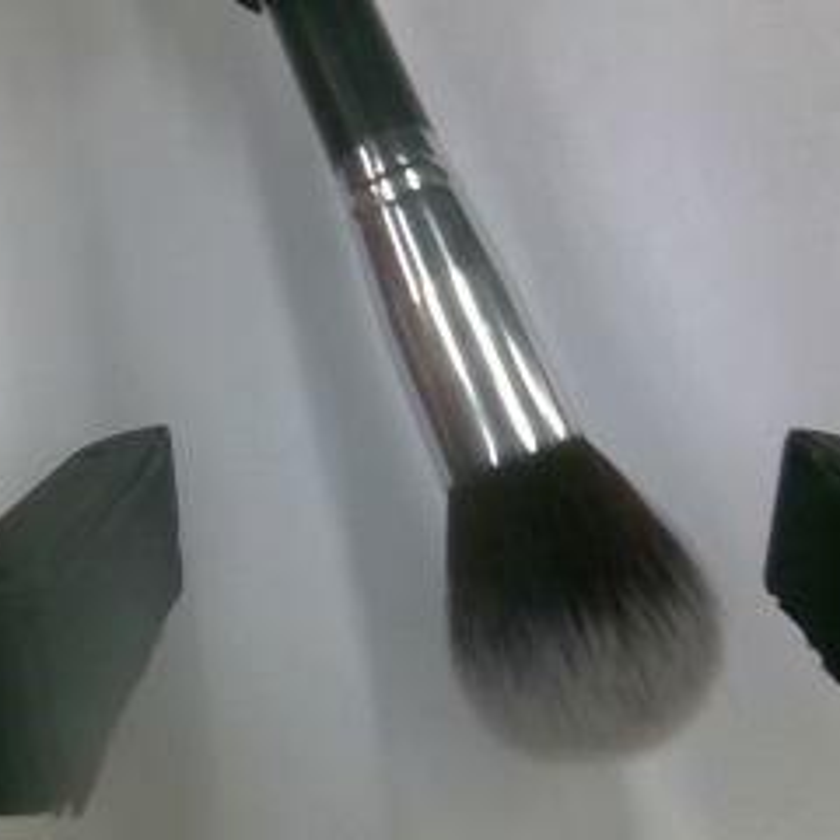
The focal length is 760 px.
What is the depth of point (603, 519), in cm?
9.4
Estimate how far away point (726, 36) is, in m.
0.188
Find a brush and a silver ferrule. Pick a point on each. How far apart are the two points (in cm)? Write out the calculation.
Brush: pixel (582, 621), depth ≈ 9.1 cm
Silver ferrule: pixel (491, 411), depth ≈ 9.8 cm
Gap in the image plane ≈ 2.7 cm
Depth gap = 9.8 - 9.1 = 0.7 cm
Straight-line distance = sqrt(gap in the image plane^2 + depth gap^2) = sqrt(2.7^2 + 0.7^2) = 2.8 cm
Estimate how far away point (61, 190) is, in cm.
18.5
